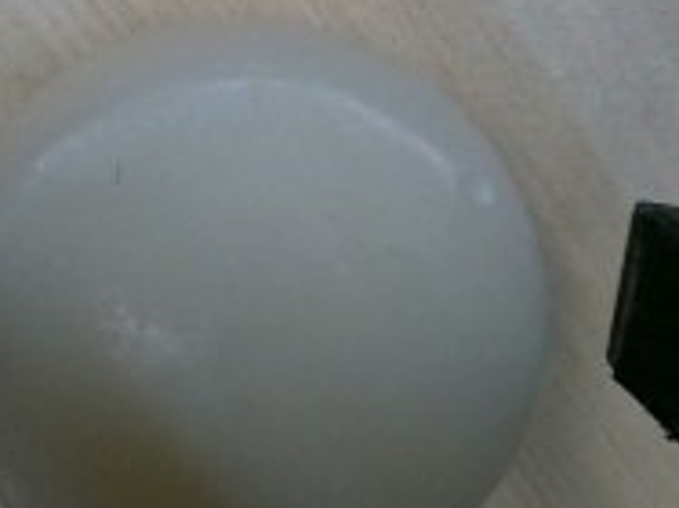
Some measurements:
Less than 10 cm between the lens and the spot @ (245, 310)?
yes
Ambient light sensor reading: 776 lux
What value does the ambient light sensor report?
776 lux
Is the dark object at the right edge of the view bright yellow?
No, it is black.
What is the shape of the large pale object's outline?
It is rounded.
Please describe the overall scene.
A large, smooth, pale grey object with a curved edge fills much of the view and extends beyond the left and bottom borders. It rests on a light surface that resembles wood. A black, angular object is partly visible at the right edge.
